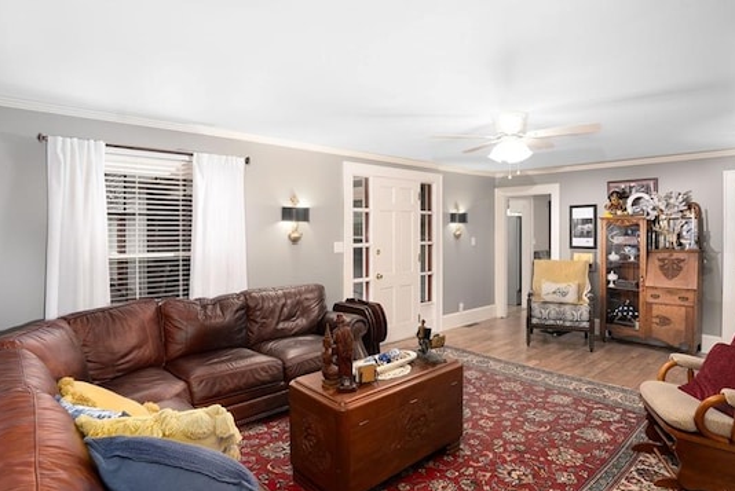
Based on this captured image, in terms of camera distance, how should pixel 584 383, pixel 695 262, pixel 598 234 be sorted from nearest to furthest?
pixel 584 383
pixel 695 262
pixel 598 234

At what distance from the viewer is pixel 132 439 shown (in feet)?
3.92

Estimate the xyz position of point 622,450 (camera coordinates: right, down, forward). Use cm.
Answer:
(168, 135, 270)

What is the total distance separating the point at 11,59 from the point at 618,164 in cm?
631

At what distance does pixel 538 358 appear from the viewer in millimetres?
4642

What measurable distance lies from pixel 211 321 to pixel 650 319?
5060mm

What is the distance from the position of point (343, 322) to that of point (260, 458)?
1.16m

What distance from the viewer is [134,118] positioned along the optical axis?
345 centimetres

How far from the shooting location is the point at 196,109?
10.7 feet

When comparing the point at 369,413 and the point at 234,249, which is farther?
the point at 234,249

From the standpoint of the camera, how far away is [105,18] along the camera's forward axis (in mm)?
1880

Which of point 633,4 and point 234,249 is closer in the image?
point 633,4

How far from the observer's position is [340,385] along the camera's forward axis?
87.4 inches

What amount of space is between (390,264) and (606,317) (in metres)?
2.93

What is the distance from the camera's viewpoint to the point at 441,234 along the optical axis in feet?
19.4

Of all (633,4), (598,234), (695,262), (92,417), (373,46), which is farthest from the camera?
(598,234)

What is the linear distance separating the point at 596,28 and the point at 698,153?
4132mm

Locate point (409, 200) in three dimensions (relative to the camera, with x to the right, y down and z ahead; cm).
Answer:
(57, -62, 553)

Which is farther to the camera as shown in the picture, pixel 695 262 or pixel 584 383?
pixel 695 262

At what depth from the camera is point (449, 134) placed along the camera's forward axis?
404 centimetres

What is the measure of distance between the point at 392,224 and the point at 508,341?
2151 mm

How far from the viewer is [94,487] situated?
1.11 meters

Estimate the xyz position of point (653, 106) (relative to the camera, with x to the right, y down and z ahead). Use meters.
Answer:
(2.23, -1.09, 3.15)
